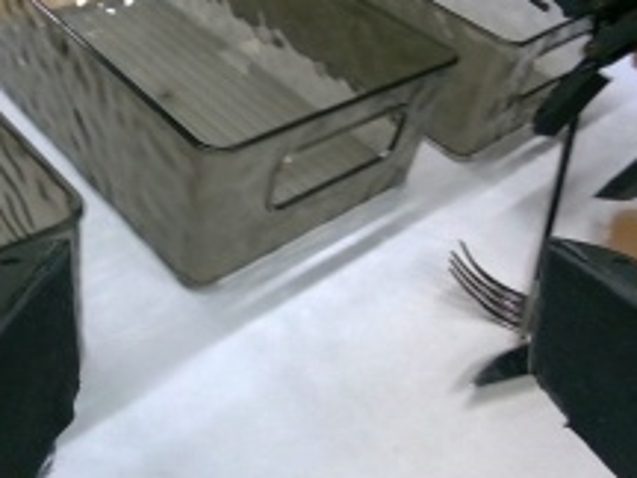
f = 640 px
Input: Is the spot at x=131, y=435 at less than 9 centimeters from the camera? Answer yes or no.
Output: No
Input: Find the depth of the spot at x=210, y=458. No need to be exact.
Output: 22 centimeters
Input: Report the depth value at the spot at x=293, y=476. No need to be exact.
Output: 22 centimeters
Input: What's the straight distance from the spot at x=319, y=290 over to the spot at x=364, y=278? No need to be exact.
Output: 2 centimeters
Input: which is nearer, the spot at x=319, y=290 or the spot at x=367, y=72
Output: The spot at x=319, y=290
